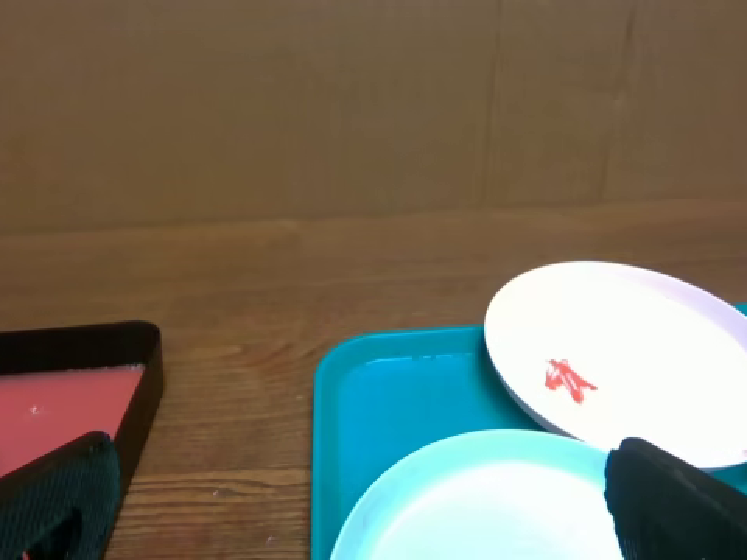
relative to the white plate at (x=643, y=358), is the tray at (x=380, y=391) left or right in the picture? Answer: Left
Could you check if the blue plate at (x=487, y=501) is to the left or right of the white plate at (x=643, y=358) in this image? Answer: Left
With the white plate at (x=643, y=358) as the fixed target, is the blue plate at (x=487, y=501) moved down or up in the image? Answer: Up
